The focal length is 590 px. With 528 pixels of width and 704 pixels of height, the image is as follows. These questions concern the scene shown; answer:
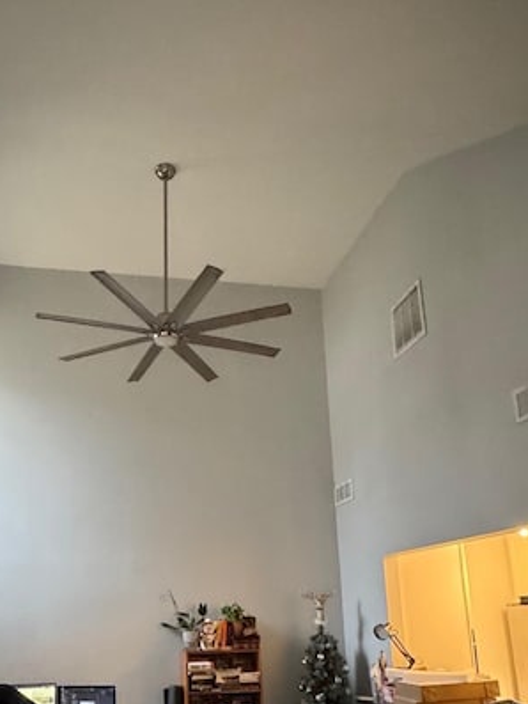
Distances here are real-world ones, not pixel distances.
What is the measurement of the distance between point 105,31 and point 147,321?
146cm

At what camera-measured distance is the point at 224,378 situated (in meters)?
5.62

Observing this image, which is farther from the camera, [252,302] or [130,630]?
[252,302]

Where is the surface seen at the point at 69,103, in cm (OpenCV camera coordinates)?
(-120, -143, 382)

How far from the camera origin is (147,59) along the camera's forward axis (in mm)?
3539

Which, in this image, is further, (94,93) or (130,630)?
(130,630)

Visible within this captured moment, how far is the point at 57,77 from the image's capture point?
3.61 meters

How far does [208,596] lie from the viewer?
4.73 m

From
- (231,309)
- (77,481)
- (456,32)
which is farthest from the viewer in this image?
(231,309)

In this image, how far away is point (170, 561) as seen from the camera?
476cm

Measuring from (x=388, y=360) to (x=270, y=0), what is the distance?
2489mm

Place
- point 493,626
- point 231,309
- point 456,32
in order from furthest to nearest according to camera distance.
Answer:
1. point 231,309
2. point 493,626
3. point 456,32

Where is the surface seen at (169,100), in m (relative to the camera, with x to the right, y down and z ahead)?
(-0.60, -1.43, 3.86)

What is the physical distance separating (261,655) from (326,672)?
0.54m

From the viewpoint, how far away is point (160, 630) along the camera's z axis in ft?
14.7

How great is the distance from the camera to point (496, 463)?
344cm

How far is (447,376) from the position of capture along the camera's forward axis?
4015 mm

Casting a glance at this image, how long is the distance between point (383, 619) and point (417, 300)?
2339 mm

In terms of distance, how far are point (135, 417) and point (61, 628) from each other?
192 centimetres

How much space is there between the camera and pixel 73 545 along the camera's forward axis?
181 inches

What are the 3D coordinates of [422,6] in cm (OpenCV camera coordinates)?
(70, -155, 330)

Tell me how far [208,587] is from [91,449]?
158 centimetres

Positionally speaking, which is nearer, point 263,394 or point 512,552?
point 512,552
